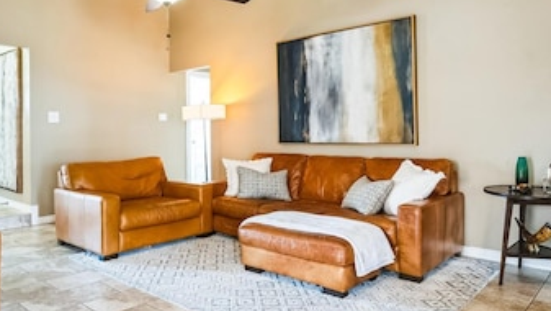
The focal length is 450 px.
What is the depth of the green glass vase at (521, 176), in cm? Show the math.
Edge pixels: (522, 155), (522, 192)
Real span ≈ 25.9 cm
Span in the image = 192 − 155 = 37 px
Distance from the camera = focal length × real span ÷ span in the image = 450 × 25.9 ÷ 37 = 315.0 cm
